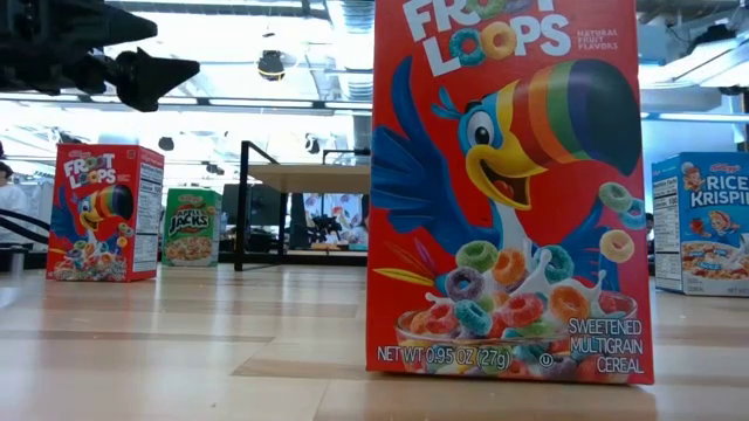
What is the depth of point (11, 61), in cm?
34.4
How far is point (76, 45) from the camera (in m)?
0.310
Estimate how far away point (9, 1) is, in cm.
27.7
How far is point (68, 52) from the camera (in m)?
0.310
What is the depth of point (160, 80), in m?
0.412
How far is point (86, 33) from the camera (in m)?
0.318
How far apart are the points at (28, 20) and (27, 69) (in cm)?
7.6
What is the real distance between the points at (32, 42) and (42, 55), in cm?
1.6
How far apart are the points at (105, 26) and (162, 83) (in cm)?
9.5
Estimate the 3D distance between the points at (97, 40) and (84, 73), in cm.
8.5
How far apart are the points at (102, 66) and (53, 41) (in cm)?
9.8
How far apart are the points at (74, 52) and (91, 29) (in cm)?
2.4
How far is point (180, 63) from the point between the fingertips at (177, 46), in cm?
4.2
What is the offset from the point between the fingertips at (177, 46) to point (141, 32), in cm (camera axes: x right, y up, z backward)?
-0.8, -0.7, 4.5
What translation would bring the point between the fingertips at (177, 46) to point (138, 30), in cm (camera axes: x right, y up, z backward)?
-1.0, -0.7, 4.5
